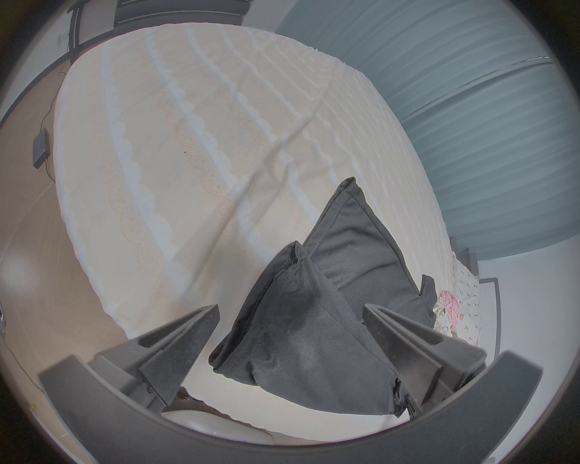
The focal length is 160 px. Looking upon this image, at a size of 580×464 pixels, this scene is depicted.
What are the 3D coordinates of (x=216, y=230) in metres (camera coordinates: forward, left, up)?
(0.117, 0.057, 0.001)

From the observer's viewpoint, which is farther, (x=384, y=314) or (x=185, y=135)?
(x=185, y=135)

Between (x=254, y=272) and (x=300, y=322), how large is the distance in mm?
66

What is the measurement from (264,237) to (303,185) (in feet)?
0.278

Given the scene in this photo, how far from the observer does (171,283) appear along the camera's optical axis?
96 mm

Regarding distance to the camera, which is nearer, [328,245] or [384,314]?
[384,314]

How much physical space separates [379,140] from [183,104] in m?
0.498

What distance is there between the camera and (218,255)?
0.119 m

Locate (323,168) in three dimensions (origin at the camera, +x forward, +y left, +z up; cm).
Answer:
(21.2, -4.9, 9.0)

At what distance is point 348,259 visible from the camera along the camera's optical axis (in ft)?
0.636

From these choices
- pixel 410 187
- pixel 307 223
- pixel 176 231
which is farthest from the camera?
pixel 410 187

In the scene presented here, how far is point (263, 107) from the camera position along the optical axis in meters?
0.182

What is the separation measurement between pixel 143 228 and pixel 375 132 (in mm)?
576

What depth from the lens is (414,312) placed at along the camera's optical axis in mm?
303

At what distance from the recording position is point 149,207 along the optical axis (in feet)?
0.324

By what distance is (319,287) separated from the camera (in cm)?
15.4

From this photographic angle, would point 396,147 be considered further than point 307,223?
Yes

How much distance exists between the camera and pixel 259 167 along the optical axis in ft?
0.418

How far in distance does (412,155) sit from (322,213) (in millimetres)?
921

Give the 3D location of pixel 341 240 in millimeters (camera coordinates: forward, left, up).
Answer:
(196, -67, -12)

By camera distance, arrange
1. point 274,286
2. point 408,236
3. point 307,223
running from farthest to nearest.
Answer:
point 408,236
point 307,223
point 274,286

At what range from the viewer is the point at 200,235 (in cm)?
11.1

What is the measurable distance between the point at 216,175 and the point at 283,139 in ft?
0.266
